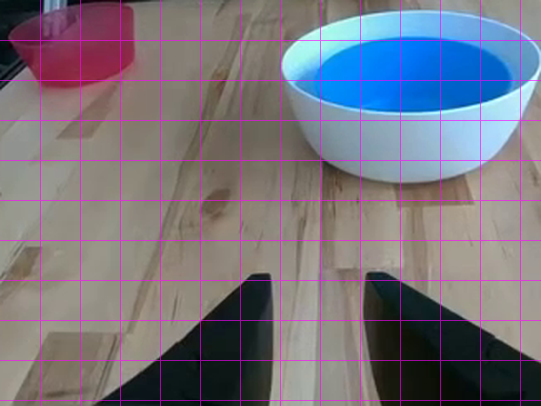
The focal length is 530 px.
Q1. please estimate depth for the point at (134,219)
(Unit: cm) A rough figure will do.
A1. I'd estimate 33 cm.

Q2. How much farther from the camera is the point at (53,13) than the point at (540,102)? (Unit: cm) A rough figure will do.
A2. Depth difference is 17 cm.

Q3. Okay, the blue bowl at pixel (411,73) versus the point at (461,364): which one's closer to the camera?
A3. I'd say the point at (461,364).

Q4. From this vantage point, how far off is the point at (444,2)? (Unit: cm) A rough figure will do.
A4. 58 cm.

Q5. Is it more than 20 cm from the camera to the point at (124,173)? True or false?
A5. True

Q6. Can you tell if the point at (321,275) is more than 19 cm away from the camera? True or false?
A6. True

